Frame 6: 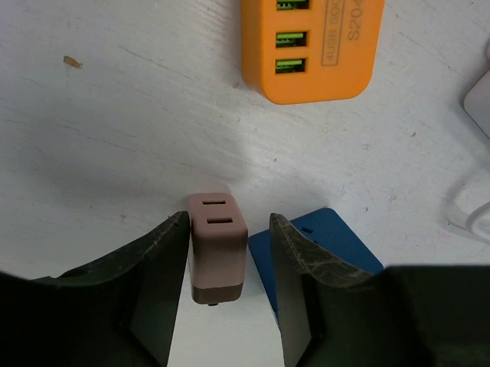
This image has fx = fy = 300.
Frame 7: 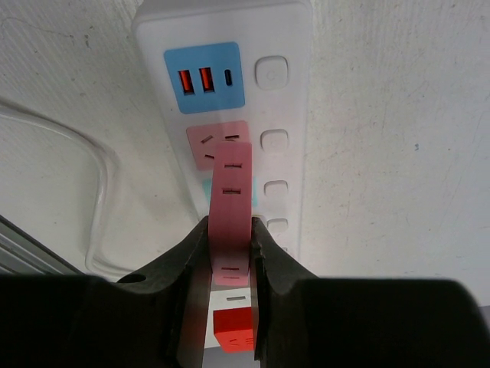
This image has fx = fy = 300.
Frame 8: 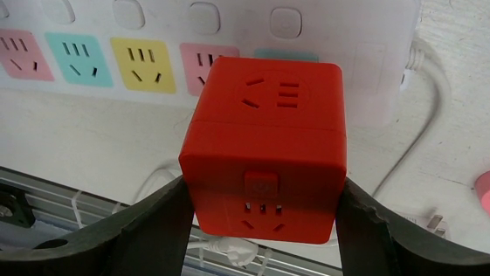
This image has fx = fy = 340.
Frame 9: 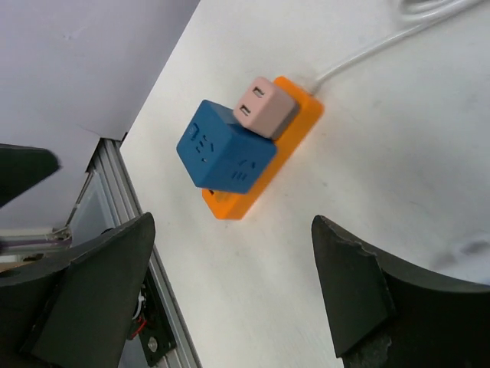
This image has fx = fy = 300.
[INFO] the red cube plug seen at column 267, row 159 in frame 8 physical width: 56 millimetres.
